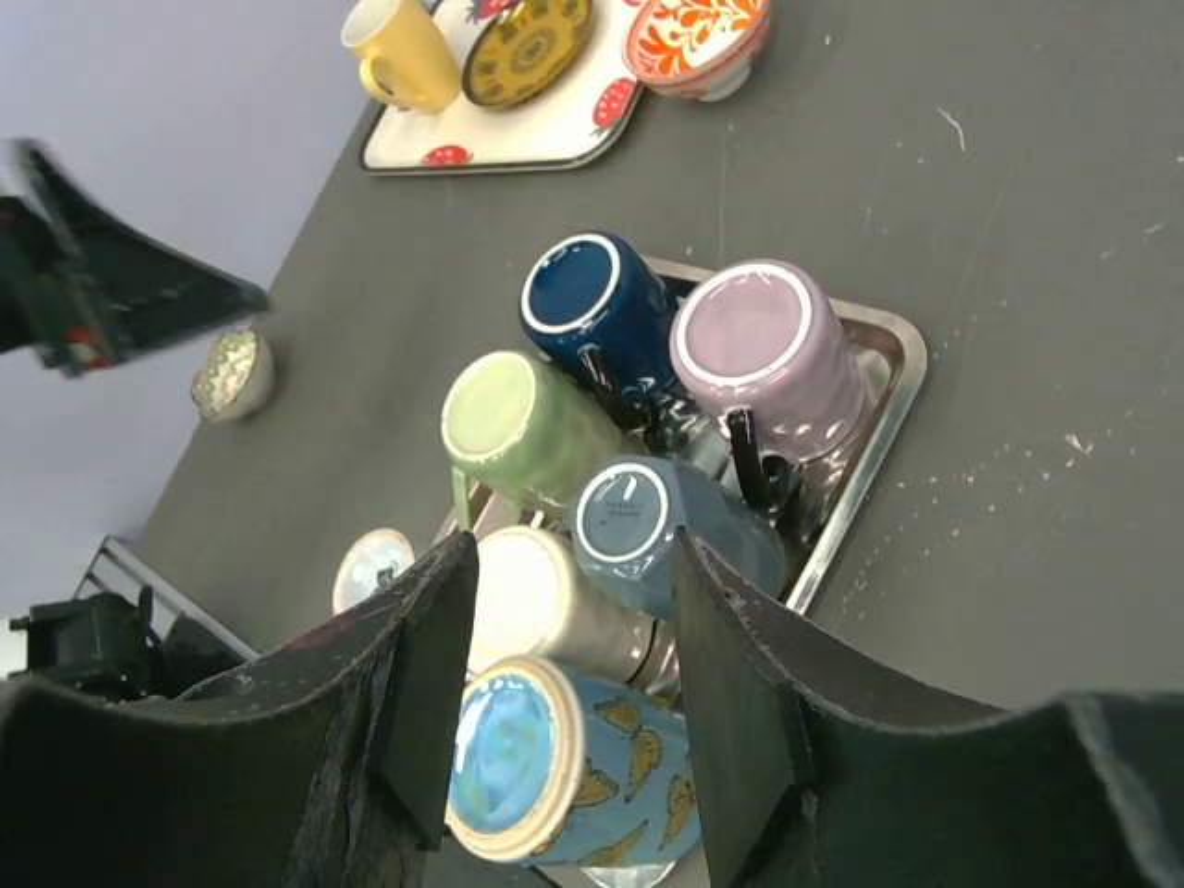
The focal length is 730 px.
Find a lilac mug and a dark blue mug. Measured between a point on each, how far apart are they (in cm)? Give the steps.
Lilac mug: pixel (763, 356), depth ≈ 35.3 cm
Dark blue mug: pixel (598, 313), depth ≈ 42.1 cm
Gap in the image plane ≈ 8.6 cm
Depth gap = 42.1 − 35.3 = 6.8 cm
Distance = √(gap in the image plane² + depth gap²) = √(8.6² + 6.8²) = 11.0 cm
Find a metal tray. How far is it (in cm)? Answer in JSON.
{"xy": [890, 350], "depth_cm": 40.8}
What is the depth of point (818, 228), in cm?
46.8
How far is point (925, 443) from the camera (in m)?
0.38
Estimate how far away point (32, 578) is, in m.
0.74
